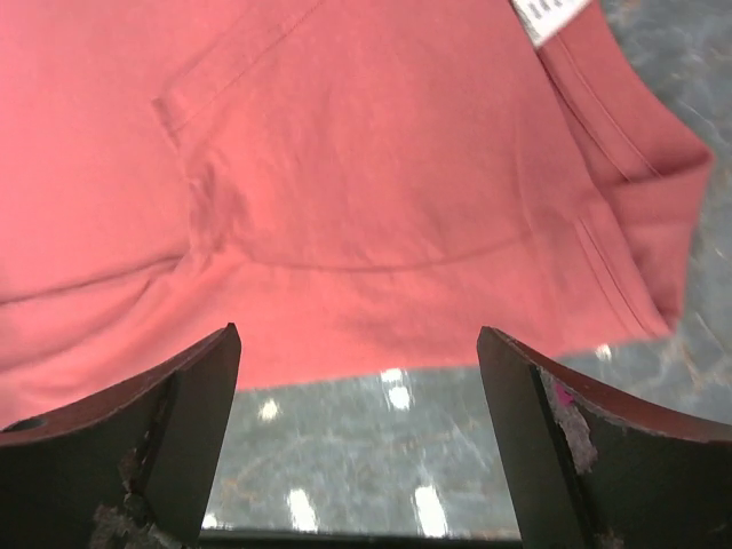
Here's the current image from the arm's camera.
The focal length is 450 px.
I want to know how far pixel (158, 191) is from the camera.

28.4 centimeters

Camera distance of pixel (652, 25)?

18.7 centimeters

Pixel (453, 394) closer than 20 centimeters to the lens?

no

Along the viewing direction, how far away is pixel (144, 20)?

25.8 centimeters

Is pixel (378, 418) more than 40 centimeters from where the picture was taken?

no

